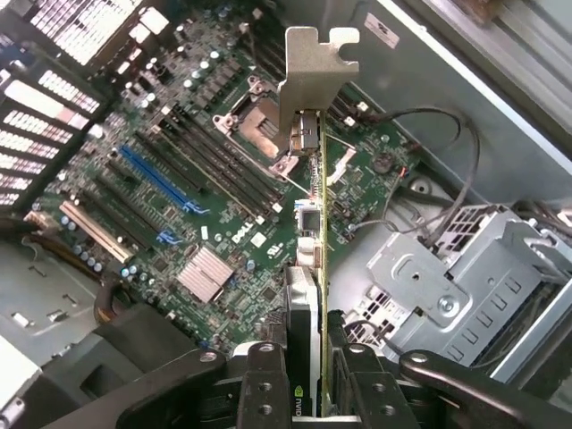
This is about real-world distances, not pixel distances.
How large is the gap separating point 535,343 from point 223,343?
10.78 inches

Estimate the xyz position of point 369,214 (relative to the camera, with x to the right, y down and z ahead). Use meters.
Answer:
(0.089, -0.005, 0.372)

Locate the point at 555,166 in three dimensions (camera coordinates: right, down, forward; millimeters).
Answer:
(188, -36, 242)

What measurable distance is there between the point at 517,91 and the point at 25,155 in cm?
40.0

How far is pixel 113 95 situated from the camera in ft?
1.20

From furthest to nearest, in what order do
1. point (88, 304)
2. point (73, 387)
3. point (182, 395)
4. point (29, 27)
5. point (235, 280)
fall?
point (235, 280) > point (88, 304) > point (29, 27) > point (73, 387) > point (182, 395)

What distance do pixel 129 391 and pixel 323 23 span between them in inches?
12.93

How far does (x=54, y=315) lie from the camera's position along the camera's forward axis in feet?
0.92

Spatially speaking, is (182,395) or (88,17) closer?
(182,395)

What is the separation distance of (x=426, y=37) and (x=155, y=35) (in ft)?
0.84

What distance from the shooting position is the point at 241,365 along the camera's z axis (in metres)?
0.10

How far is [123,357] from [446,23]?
31.6 centimetres

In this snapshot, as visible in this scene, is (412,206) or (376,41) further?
(412,206)

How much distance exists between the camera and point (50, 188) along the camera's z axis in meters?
0.36

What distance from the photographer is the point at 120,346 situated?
0.847 ft

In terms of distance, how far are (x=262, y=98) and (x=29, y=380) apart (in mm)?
306

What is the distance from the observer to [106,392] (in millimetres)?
237

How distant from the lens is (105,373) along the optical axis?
0.24 meters

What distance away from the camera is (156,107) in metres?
0.37

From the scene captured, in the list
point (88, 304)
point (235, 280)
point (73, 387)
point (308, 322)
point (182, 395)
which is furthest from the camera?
point (235, 280)

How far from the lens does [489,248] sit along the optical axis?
0.966 feet

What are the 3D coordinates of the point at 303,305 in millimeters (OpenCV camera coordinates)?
(7, 32, 130)

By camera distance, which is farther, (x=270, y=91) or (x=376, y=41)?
(x=270, y=91)
